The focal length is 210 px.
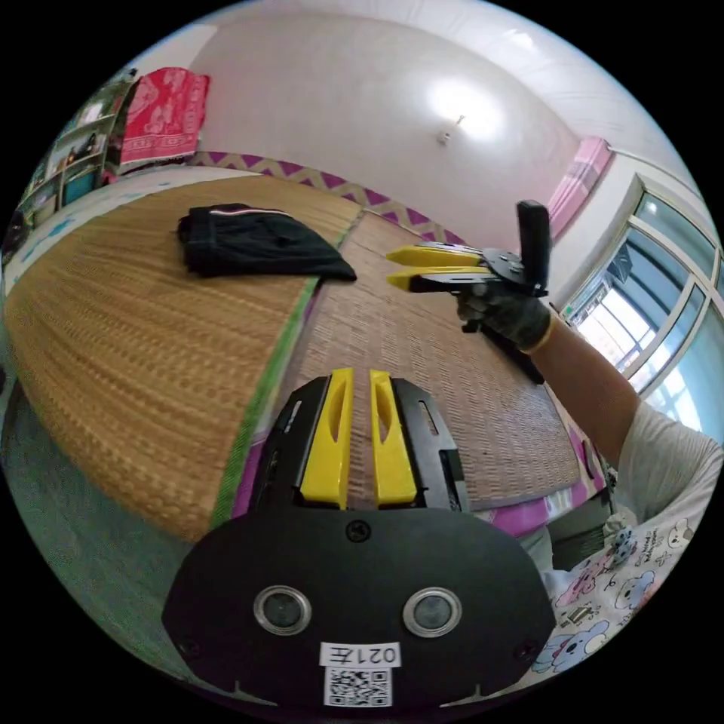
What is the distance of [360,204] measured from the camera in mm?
1675

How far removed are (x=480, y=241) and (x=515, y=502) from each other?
2.388 meters

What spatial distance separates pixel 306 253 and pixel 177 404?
398mm

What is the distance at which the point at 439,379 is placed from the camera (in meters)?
0.418

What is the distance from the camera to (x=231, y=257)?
0.310 m

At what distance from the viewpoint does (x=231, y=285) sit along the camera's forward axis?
316 millimetres

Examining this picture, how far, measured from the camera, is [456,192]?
151.3 centimetres

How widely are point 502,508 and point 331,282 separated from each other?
0.585m

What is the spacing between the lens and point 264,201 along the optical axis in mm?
713

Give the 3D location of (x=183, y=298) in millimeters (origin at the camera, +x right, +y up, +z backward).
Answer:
(-291, 110, -254)

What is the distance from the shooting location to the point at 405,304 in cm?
58.0

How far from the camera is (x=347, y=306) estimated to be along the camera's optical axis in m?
0.447

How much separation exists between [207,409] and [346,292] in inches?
15.14

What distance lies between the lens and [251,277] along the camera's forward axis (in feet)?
1.157

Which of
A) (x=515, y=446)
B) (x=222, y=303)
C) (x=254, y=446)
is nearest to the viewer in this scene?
(x=254, y=446)

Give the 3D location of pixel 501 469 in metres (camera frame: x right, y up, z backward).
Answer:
(0.260, -0.195, -0.332)

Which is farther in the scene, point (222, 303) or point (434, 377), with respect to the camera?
point (434, 377)

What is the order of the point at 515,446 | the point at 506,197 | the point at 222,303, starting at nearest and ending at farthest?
the point at 222,303
the point at 515,446
the point at 506,197

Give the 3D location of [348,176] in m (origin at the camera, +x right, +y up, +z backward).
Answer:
(-0.171, 1.770, -1.491)

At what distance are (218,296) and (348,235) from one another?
67.9cm

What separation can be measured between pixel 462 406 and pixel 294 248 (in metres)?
0.487

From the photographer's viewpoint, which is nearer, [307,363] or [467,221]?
[307,363]
